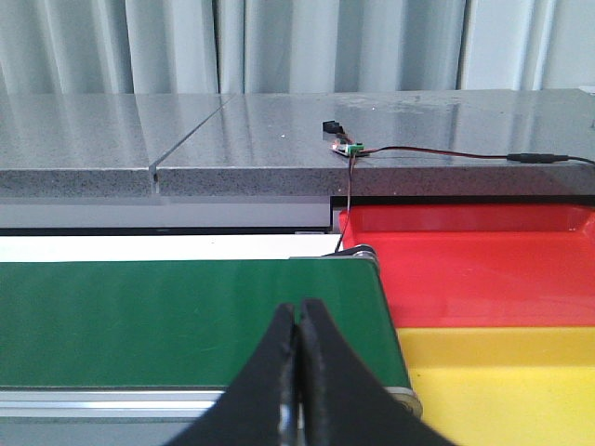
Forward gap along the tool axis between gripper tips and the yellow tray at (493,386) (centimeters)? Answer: Estimated 18.5 centimeters.
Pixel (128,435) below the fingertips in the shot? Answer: Yes.
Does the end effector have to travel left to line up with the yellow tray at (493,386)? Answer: no
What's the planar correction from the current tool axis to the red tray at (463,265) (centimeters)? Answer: Shift 18.5 centimeters to the right and 16.8 centimeters down.
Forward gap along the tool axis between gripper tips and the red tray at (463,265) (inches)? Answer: Something like 14.6 inches.
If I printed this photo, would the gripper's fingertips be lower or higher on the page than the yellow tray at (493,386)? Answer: In the photo, the gripper's fingertips appear higher than the yellow tray at (493,386).
